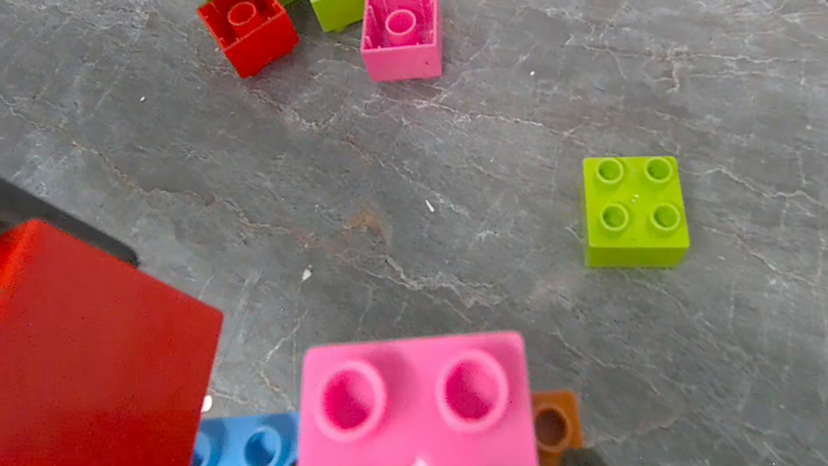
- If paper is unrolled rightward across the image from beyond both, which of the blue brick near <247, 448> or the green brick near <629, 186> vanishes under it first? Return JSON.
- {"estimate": "the blue brick"}
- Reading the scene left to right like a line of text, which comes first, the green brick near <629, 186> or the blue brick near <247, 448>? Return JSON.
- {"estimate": "the blue brick"}
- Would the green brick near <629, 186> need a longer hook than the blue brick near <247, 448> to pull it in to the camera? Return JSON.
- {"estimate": "yes"}
